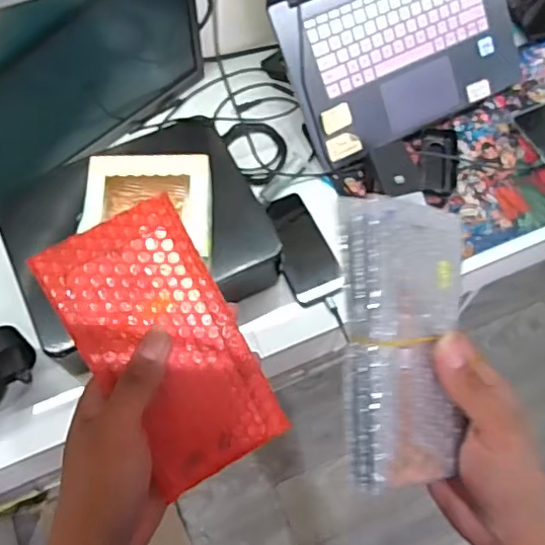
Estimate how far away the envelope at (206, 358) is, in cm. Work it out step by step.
Endpoints: (97, 225), (234, 462)
Real size ≈ 16.8 cm
Size in pixels = √((234 − 97)² + (462 − 225)²) = 274 px
Focal length ≈ 580 px
Depth = focal length × real size / size in pixels = 580 × 16.8 / 274 = 35.6 cm
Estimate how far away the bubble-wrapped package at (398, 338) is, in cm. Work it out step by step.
Endpoints: (398, 196), (400, 486)
Real size ≈ 17.5 cm
Size in pixels = √((400 − 398)² + (486 − 196)²) = 290 px
Depth = focal length × real size / size in pixels = 580 × 17.5 / 290 = 35.0 cm
